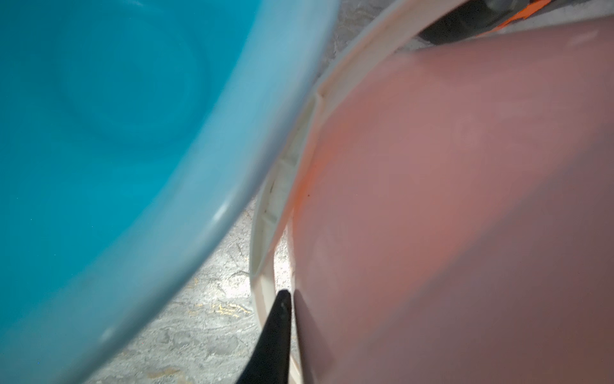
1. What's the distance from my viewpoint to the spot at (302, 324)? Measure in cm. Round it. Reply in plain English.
Around 10 centimeters.
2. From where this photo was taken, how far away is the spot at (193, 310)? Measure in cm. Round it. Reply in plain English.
Looks like 21 centimeters.
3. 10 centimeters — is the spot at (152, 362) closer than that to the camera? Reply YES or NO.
NO.
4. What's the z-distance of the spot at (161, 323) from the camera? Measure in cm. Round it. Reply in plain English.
Roughly 20 centimeters from the viewpoint.
